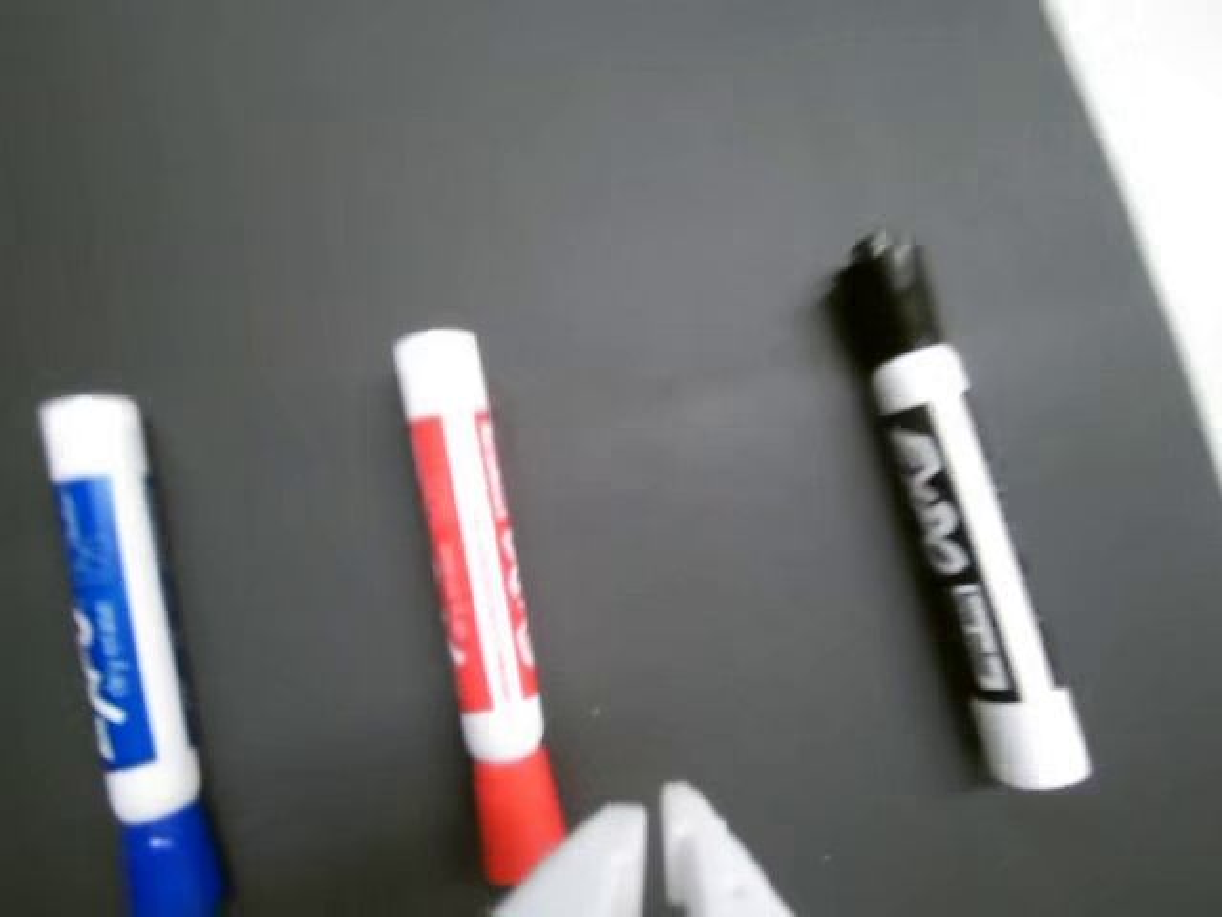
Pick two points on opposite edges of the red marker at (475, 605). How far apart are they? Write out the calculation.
Real size ~ 1.6 cm
Edges: (443, 611), (522, 597)
Size in pixels = sqrt((522 - 443)**2 + (611 - 597)**2) = 80 px
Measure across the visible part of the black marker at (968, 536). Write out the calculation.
Real size ~ 11.2 cm
Edges: (873, 236), (1048, 788)
Size in pixels = sqrt((1048 - 873)**2 + (788 - 236)**2) = 579 px
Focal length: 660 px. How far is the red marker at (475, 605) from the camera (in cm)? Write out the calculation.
Depth = focal length * real size / size in pixels = 660 * 1.6 / 80 = 13.2 cm
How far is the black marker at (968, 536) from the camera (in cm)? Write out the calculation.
Depth = focal length * real size / size in pixels = 660 * 11.2 / 579 = 12.8 cm
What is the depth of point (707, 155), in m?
0.156
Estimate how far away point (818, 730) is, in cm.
14.2
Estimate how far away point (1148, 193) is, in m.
0.148
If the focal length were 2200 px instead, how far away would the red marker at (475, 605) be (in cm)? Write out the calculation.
Depth = focal length * real size / size in pixels = 2200 * 1.6 / 80 = 44.0 cm
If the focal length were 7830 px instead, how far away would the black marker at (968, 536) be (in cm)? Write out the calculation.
Depth = focal length * real size / size in pixels = 7830 * 11.2 / 579 = 151.5 cm
